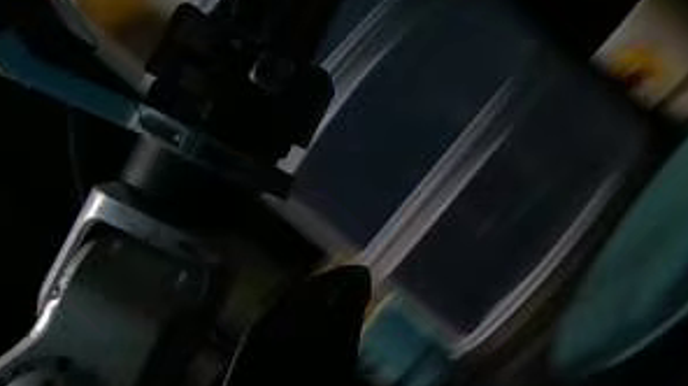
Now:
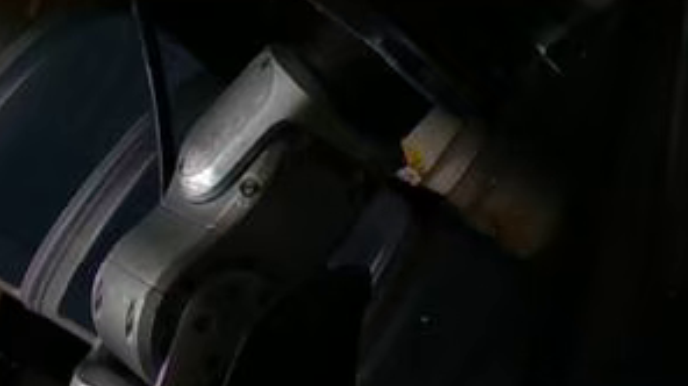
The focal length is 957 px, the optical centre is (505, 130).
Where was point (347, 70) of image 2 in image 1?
moved
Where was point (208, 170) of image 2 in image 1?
moved
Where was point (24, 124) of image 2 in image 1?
hidden
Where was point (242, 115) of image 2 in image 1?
moved
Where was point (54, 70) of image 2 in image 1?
out of view
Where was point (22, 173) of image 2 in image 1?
hidden
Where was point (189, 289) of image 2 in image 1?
moved
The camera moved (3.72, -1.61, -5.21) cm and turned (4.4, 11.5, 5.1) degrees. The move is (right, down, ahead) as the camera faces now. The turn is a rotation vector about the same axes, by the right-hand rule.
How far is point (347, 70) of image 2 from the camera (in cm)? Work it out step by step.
Match in image 1: it moved, so can't triangulate
Depth by eye ≈ 30.3 cm
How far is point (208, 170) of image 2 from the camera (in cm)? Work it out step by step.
Match in image 1: it moved, so can't triangulate
Depth by eye ≈ 31.6 cm
